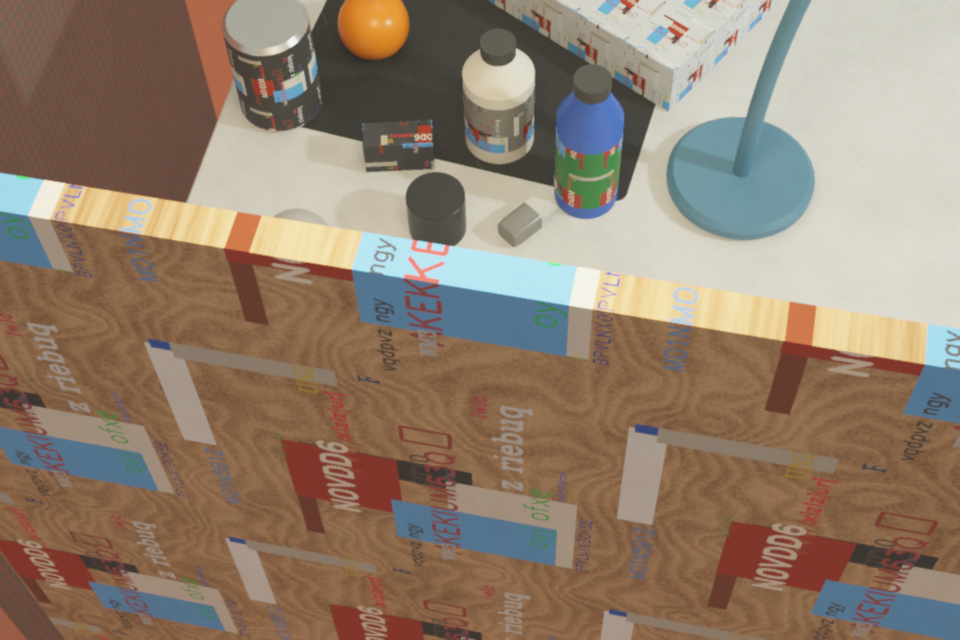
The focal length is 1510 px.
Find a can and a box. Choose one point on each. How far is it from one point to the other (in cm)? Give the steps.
Can: pixel (273, 62), depth ≈ 127.4 cm
Box: pixel (398, 146), depth ≈ 130.1 cm
Difference in the image plane ≈ 12.4 cm
Depth difference = 130.1 − 127.4 = 2.7 cm
Distance = √(difference in the image plane² + depth difference²) = √(12.4² + 2.7²) = 12.7 cm
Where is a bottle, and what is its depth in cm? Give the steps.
Position in the image: (588, 145)
Edges: (556, 140), (621, 142)
Span in pixels = √((621 − 556)² + (142 − 140)²) = 65 px
Real span ≈ 5.3 cm
Distance = focal length × real span ÷ span in pixels = 1510 × 5.3 ÷ 65 = 123.1 cm
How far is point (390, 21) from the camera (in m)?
1.355
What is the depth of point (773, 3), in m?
1.415
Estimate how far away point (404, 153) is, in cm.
130.9
